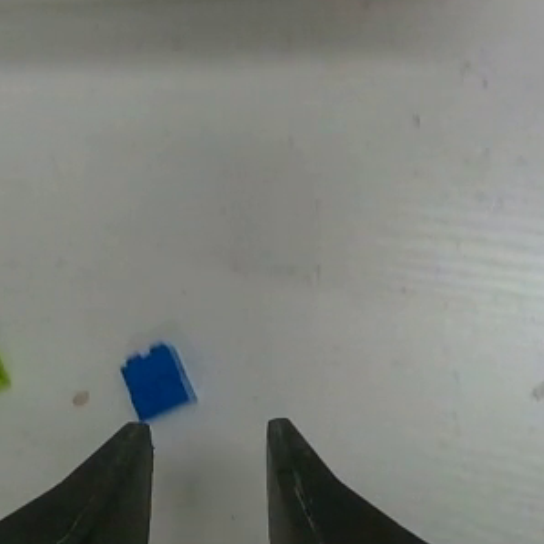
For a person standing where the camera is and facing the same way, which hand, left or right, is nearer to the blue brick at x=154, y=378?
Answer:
left
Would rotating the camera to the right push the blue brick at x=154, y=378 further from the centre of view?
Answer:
yes
